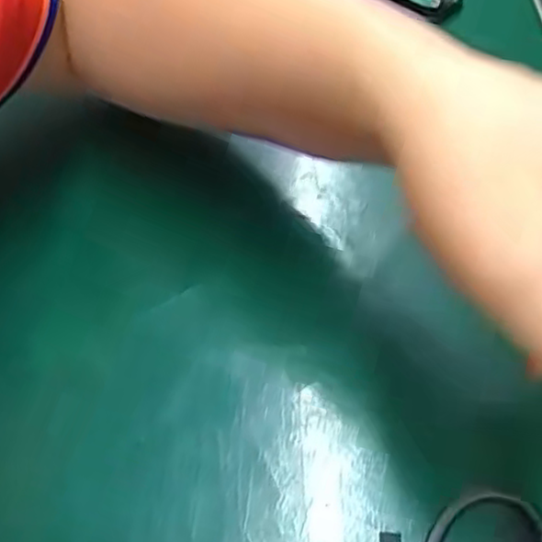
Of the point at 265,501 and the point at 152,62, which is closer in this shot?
the point at 265,501

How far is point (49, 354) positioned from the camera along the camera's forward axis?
0.271 metres

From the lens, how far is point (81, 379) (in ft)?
0.852

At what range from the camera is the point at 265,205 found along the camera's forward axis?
1.111 ft

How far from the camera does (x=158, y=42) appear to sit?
0.822 feet

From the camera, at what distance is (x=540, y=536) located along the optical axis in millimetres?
211

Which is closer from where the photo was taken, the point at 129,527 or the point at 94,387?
the point at 129,527

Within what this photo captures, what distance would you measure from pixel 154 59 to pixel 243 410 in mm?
130

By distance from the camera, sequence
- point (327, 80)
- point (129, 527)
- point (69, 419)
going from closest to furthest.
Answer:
1. point (327, 80)
2. point (129, 527)
3. point (69, 419)

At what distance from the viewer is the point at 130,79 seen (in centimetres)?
26.7

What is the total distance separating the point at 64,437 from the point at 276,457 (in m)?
0.075

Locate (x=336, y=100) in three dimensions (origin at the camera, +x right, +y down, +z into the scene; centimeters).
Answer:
(1.9, -4.8, 19.6)

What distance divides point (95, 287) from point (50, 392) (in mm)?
55

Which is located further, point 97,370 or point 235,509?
point 97,370

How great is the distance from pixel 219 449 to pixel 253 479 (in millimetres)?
16

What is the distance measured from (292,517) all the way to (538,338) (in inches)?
4.64

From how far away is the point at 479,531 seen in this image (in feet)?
0.717

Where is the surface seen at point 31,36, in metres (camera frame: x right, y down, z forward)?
(-0.089, -0.087, 0.266)

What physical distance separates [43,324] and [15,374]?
0.080ft

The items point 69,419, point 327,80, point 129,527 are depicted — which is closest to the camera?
point 327,80

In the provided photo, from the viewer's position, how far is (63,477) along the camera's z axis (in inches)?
9.41

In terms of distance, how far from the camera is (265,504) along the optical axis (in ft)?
0.753

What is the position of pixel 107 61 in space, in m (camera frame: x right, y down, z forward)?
(-0.063, -0.081, 0.273)
